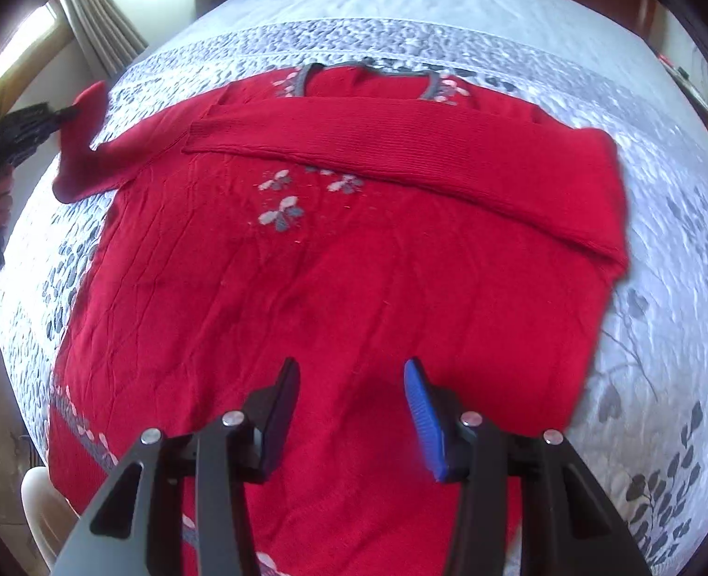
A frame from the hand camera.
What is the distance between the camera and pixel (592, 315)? I'd say 5.1in.
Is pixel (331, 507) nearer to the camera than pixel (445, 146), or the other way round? Pixel (331, 507) is the nearer one.
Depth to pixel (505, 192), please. About 6.7in from the camera.
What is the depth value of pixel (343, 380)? Pixel (343, 380) sits about 5.6in away.
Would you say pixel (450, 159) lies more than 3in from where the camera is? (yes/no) yes
